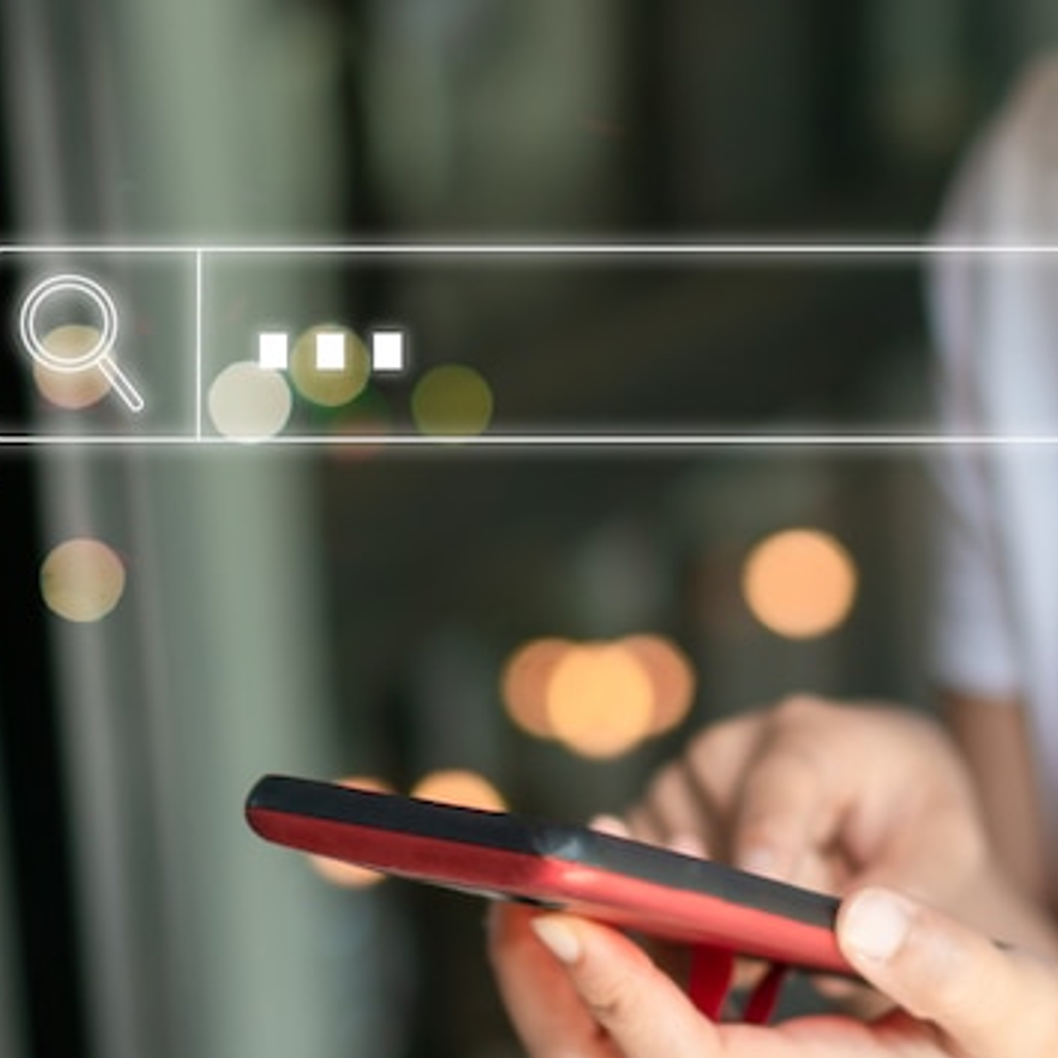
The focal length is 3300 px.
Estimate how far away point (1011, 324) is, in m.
1.036
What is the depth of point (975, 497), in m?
1.064
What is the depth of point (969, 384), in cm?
106.6
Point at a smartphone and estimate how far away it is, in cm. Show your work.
Pixel: (557, 871)
Endpoints: (246, 799), (832, 936)
Apparent span = √((832 - 246)² + (936 - 799)²) = 602 px
Physical span ≈ 13.5 cm
Distance = focal length × physical span / apparent span = 3300 × 13.5 / 602 = 74.0 cm
